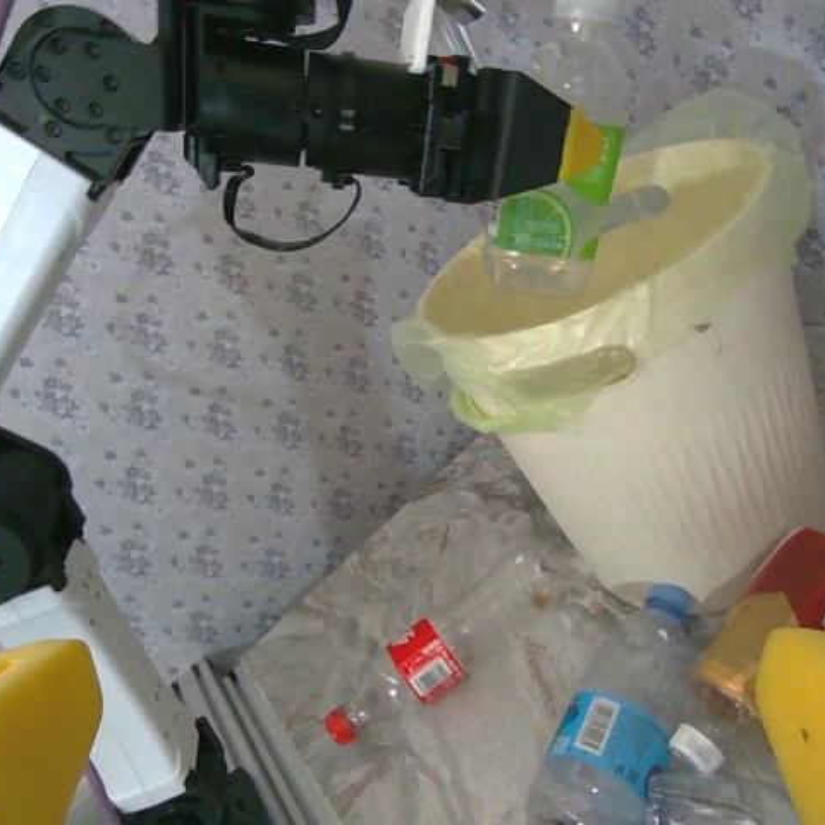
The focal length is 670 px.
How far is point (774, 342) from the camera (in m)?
0.41
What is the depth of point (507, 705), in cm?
56.0
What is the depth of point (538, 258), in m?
0.37
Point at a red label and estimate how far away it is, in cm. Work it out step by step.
Location: (421, 653)
Edge pixels: (404, 634), (447, 690)
Size in the image = √((447 − 404)² + (690 − 634)²) = 71 px
Actual size ≈ 6.0 cm
Distance from the camera = focal length × actual size ÷ size in the image = 670 × 6.0 ÷ 71 = 56.6 cm
